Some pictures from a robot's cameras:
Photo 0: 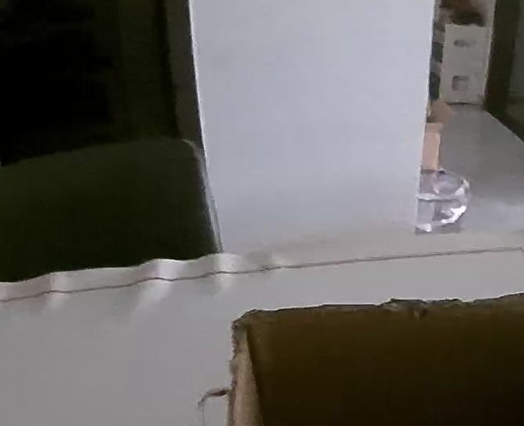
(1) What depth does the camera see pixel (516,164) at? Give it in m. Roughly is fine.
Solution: 2.4m
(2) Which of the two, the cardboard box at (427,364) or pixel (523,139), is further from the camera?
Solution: pixel (523,139)
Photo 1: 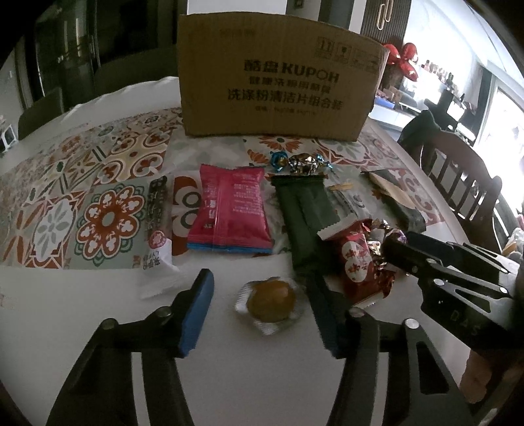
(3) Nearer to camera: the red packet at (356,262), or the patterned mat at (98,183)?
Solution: the red packet
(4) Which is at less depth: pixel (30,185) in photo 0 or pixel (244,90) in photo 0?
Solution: pixel (30,185) in photo 0
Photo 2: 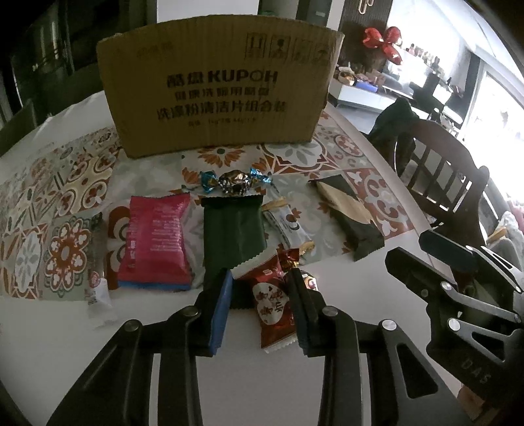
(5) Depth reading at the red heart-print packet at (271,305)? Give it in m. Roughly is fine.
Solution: 0.1m
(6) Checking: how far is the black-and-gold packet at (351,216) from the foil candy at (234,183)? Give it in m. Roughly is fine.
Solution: 0.1m
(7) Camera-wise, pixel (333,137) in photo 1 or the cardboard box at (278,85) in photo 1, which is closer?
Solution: the cardboard box at (278,85) in photo 1
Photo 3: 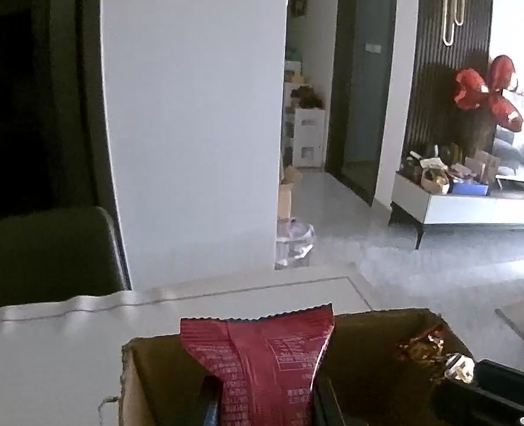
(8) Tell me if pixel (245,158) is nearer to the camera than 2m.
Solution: yep
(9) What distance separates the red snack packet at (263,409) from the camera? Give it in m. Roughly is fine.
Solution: 0.1m
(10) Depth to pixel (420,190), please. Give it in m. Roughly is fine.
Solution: 2.1m
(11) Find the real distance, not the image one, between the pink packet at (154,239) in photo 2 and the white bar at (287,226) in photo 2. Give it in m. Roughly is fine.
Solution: 0.1m
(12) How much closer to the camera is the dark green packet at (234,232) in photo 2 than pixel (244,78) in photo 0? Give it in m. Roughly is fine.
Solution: 1.1m
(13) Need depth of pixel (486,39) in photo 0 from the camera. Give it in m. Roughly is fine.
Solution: 3.0m
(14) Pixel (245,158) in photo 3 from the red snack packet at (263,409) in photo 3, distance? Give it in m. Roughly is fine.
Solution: 1.2m
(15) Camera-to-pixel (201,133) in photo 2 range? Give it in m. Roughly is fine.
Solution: 0.2m
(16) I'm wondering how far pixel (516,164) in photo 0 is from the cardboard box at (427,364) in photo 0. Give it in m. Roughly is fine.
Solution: 2.5m
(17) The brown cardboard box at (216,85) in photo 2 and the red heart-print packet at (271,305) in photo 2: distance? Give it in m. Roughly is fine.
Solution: 0.2m
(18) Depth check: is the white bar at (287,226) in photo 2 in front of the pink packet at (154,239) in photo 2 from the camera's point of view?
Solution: nope
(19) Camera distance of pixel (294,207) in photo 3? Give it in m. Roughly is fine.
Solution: 2.7m
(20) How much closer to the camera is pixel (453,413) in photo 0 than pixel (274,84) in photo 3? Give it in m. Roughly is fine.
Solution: 1.0m
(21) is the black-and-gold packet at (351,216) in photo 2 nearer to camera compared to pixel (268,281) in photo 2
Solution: nope
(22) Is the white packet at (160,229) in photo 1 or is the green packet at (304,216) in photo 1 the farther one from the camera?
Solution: the green packet
